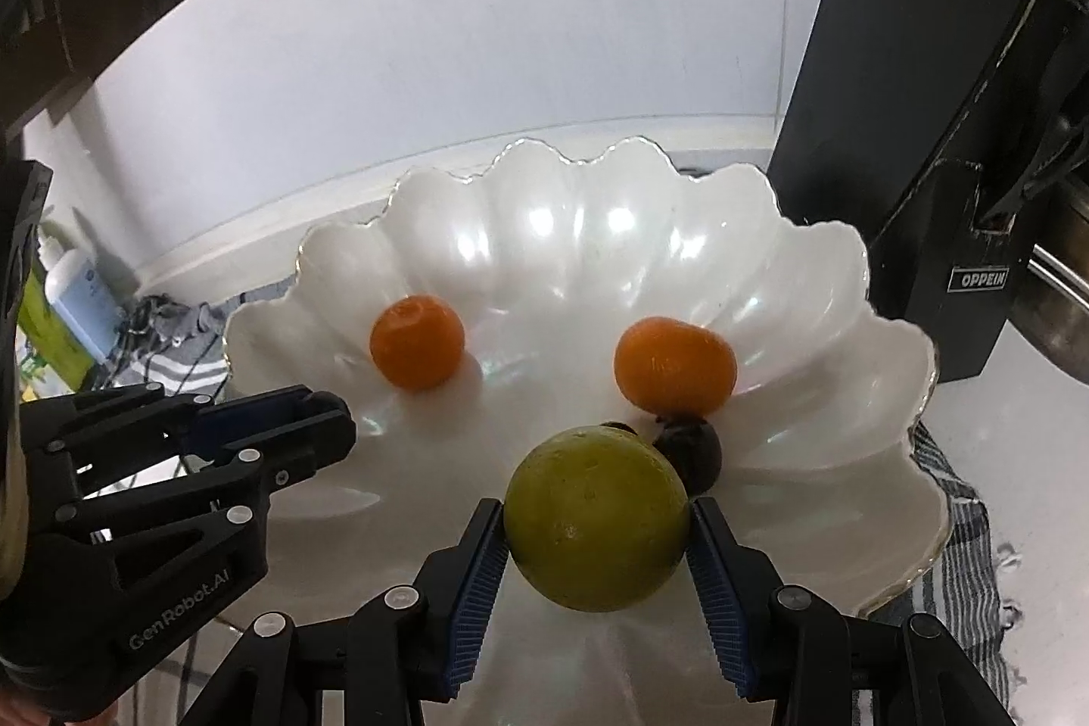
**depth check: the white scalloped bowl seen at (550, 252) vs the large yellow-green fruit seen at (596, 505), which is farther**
The white scalloped bowl.

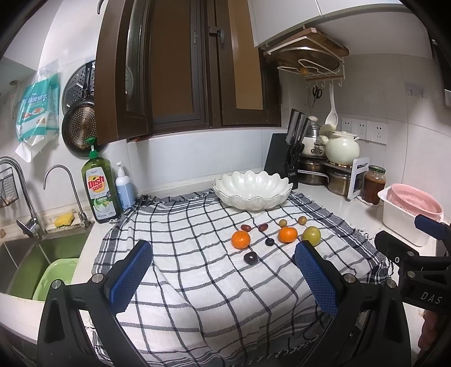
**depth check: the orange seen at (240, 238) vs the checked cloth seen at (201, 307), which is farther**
The orange.

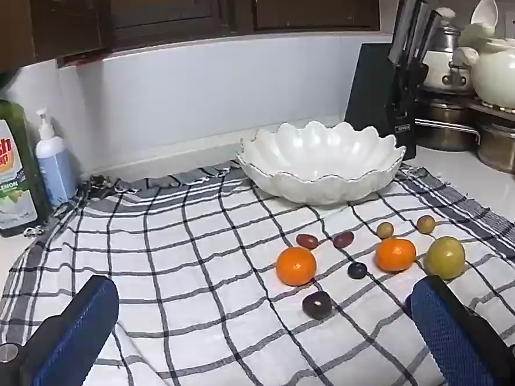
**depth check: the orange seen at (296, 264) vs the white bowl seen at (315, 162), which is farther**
The white bowl.

